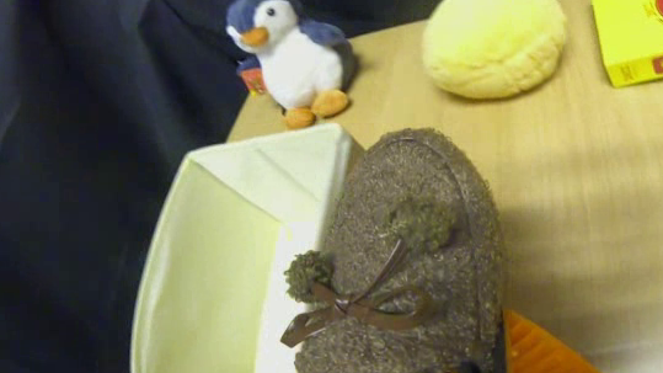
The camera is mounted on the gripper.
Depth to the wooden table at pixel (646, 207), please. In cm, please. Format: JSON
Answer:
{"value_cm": 26.6}
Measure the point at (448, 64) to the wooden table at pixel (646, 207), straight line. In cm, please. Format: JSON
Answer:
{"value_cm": 25.3}
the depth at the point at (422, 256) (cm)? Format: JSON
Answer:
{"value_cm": 13.1}
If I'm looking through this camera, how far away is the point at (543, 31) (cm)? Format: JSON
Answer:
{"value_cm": 32.9}
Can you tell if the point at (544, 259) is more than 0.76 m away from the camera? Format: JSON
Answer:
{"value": false}
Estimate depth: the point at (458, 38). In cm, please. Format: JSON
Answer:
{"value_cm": 36.5}
